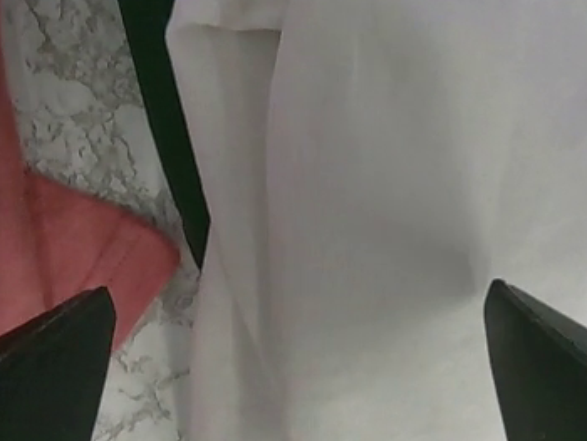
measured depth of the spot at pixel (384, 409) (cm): 15.5
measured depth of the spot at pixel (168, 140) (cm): 15.8
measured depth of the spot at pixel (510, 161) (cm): 14.4
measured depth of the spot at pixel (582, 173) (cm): 15.6
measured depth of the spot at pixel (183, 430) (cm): 22.1
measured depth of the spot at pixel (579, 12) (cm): 15.1
